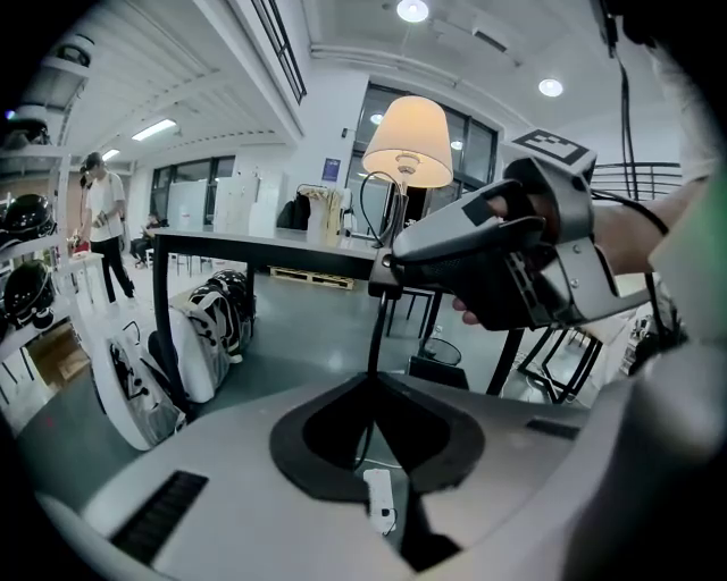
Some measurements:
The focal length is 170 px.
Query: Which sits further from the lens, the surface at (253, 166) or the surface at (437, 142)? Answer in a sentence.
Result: In this photo, of the surface at (437, 142) and the surface at (253, 166), the more distant one is the surface at (253, 166).
